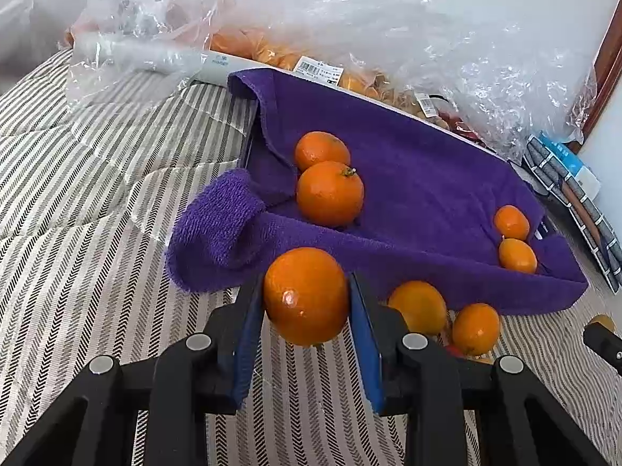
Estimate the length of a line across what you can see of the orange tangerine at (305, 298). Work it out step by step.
Real size ≈ 3.5 cm
Opposite edges: (300, 247), (311, 345)
Apparent size = sqrt((311 - 300)^2 + (345 - 247)^2) = 99 px
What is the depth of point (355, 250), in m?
0.160
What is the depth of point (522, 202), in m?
0.325
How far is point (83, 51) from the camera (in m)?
0.196
